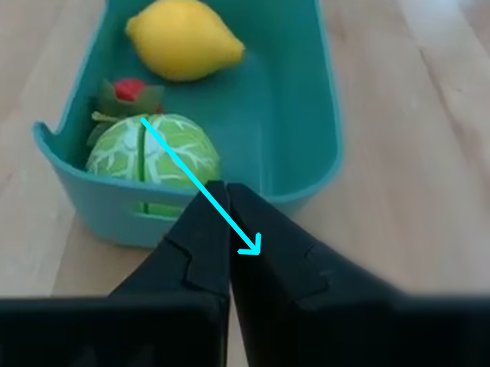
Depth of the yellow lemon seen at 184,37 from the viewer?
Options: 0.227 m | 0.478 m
0.227 m
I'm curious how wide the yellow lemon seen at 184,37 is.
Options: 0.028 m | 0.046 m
0.046 m
